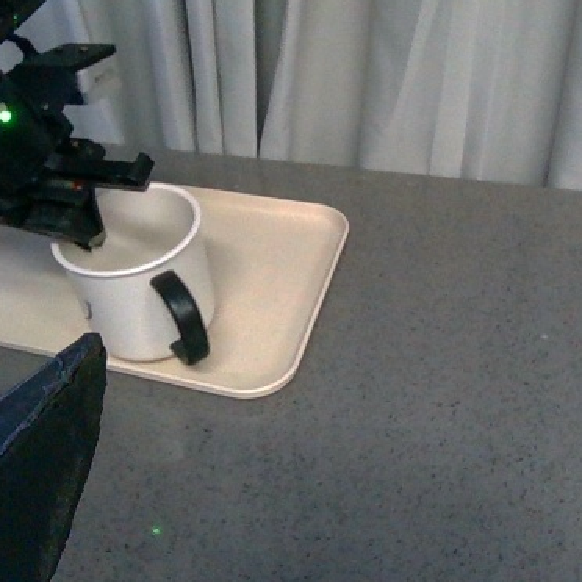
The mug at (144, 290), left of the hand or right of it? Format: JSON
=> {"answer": "left"}
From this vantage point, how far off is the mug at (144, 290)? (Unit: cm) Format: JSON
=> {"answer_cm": 39.0}
